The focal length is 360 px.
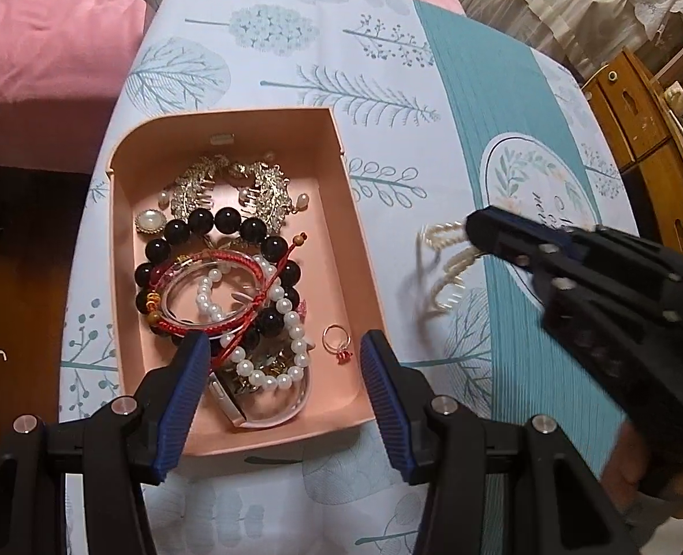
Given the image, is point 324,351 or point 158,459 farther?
point 324,351

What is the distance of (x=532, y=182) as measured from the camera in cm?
31.9

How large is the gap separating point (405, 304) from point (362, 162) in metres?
0.11

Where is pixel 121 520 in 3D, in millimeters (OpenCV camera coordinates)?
(-36, 45, 43)

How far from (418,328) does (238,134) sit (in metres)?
0.17

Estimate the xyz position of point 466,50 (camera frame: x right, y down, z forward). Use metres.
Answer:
(0.169, -0.275, 0.361)

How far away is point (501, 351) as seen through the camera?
0.25 meters

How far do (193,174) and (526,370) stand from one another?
0.29 meters

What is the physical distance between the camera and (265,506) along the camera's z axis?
173mm

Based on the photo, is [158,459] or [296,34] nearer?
[158,459]

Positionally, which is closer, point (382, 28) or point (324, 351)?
point (324, 351)

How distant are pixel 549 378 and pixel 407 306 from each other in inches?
6.26

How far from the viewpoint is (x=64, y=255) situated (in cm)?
70.6

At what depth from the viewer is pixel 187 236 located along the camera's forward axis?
185mm

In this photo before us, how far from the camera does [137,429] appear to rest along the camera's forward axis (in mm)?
69

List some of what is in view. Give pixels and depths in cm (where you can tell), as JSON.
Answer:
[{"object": "wooden cabinet", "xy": [654, 131]}, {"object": "red cord bracelet", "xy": [238, 282]}, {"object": "black bead bracelet", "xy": [204, 224]}, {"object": "pearl strand", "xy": [296, 337]}, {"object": "small ring", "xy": [335, 339]}, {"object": "pink open box", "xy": [123, 247], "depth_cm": 16.1}]

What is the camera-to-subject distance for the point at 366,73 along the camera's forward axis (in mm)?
287

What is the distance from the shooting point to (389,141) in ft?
0.88
